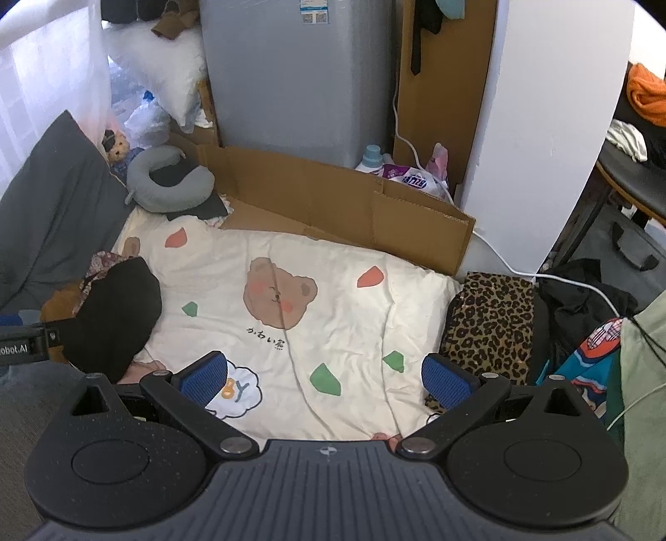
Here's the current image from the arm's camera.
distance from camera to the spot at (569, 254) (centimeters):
68
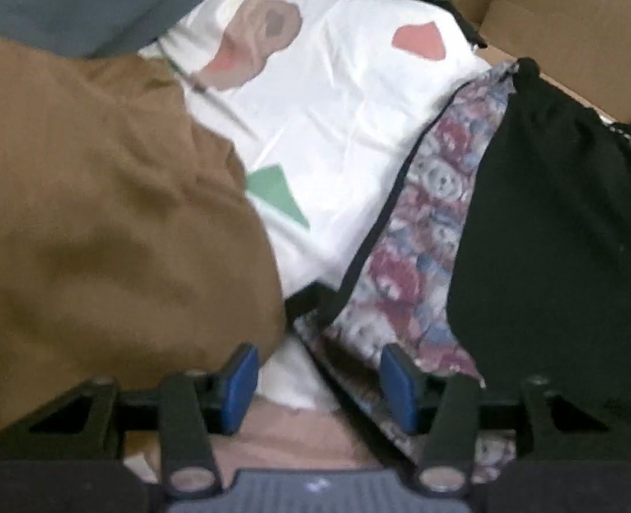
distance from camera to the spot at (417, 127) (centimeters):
35
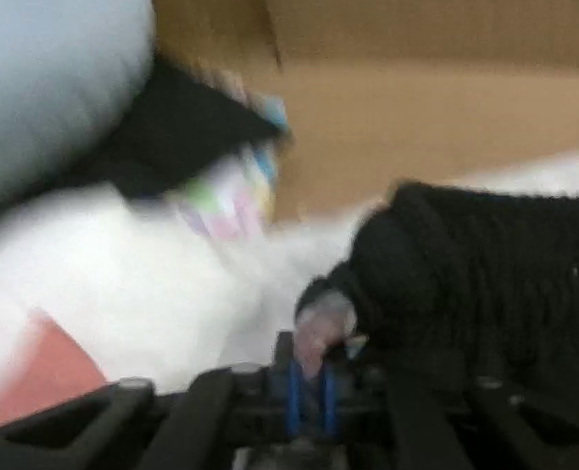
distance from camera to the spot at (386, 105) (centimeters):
32
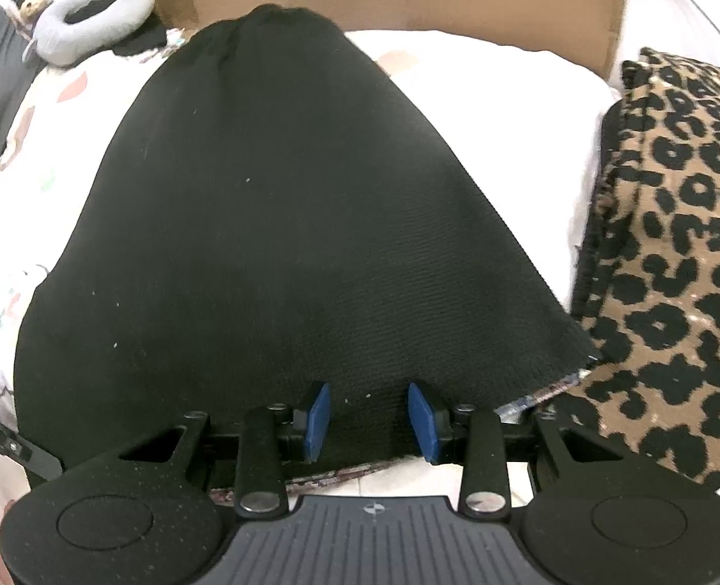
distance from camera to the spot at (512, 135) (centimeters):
24
